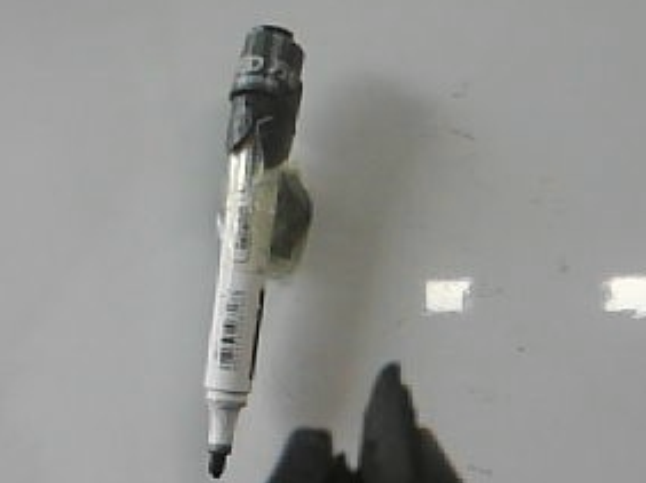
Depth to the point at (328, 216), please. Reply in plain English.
The distance from the camera to the point at (328, 216) is 36.8 cm.
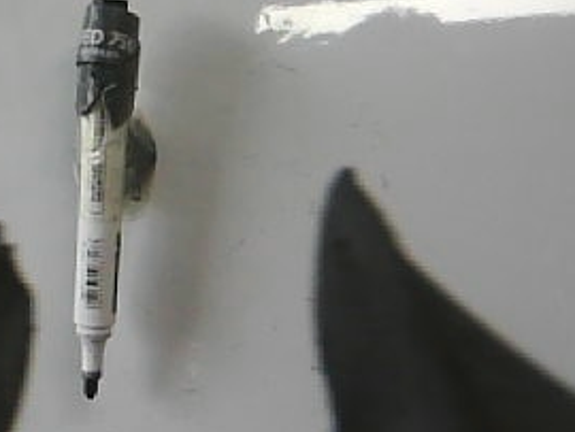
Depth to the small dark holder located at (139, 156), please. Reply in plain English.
The distance from the camera to the small dark holder located at (139, 156) is 36.6 cm.
